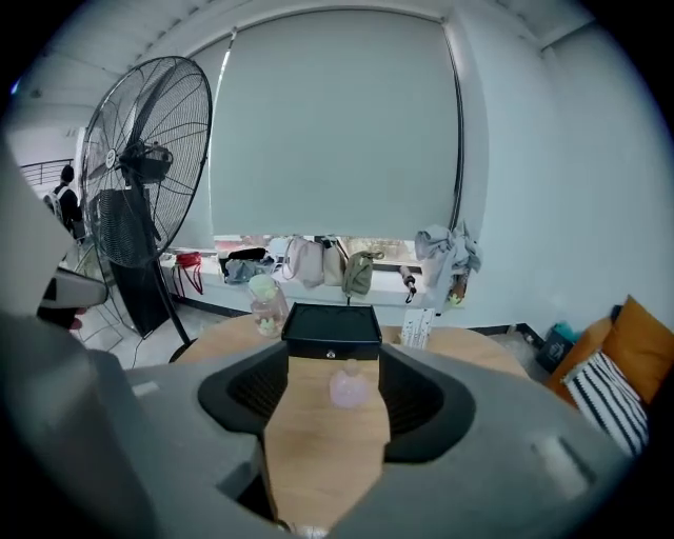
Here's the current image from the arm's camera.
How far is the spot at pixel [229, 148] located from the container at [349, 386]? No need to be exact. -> My estimate is 139 centimeters.
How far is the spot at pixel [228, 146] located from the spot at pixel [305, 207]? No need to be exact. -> My estimate is 72 centimeters.
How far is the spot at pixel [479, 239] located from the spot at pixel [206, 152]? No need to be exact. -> My estimate is 121 centimeters.
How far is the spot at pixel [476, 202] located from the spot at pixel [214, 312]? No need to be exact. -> My estimate is 198 centimeters.
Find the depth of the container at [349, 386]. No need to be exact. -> Approximately 29 centimeters.
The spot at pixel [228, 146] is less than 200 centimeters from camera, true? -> yes
